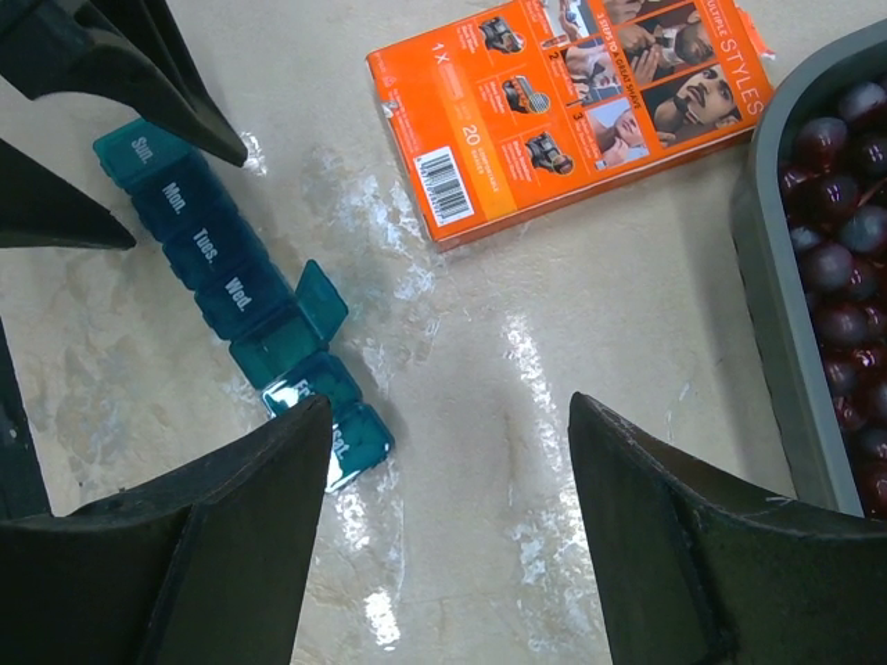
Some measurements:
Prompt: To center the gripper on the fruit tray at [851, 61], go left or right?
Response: Right

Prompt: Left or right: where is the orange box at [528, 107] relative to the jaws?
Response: Right

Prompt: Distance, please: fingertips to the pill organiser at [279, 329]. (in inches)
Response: 5.5 in

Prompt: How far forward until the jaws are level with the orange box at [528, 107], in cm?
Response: 16.5 cm

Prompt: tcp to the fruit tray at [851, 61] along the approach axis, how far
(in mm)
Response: 144 mm

